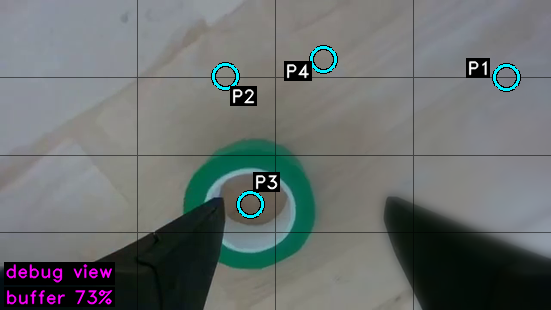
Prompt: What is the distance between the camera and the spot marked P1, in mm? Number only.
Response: 143

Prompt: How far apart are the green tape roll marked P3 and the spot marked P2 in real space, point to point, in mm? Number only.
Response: 71

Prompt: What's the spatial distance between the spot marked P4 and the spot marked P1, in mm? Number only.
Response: 96

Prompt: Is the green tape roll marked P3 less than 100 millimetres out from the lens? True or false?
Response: false

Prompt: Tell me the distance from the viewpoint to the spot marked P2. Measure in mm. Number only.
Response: 141

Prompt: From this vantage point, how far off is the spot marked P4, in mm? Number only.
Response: 140

